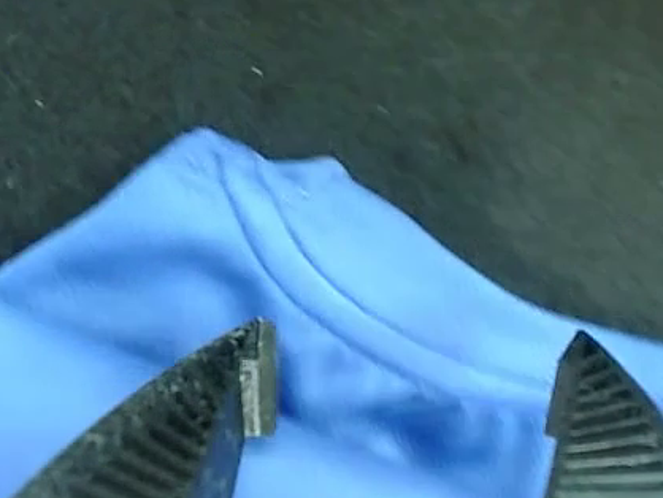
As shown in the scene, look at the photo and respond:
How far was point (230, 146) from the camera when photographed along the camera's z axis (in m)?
0.155

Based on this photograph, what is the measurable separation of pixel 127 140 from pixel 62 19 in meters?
0.029

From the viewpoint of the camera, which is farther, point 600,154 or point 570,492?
point 600,154

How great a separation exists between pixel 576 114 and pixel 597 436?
8.5 cm

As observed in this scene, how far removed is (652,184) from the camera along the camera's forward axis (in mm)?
166

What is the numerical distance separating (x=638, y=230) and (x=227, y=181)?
93mm

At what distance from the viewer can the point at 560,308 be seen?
0.554 ft

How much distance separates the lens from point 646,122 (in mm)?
164

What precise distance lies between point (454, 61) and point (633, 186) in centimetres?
4.9

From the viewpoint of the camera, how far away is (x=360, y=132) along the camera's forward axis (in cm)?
16.0

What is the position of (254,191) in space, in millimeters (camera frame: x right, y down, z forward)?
(-16, -12, 152)

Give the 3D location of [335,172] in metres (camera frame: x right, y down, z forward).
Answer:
(0.001, -0.017, 0.157)

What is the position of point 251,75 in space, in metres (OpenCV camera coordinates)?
(-0.018, -0.038, 0.156)

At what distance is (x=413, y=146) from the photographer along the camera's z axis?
161 mm

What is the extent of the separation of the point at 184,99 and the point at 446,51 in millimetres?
58

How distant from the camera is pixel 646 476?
0.303 feet

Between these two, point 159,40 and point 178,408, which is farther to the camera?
point 159,40

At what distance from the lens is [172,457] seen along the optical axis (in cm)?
9.8

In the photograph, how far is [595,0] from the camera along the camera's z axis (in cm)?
15.9

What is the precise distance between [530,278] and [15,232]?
0.117 m

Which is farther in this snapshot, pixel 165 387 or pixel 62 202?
pixel 62 202
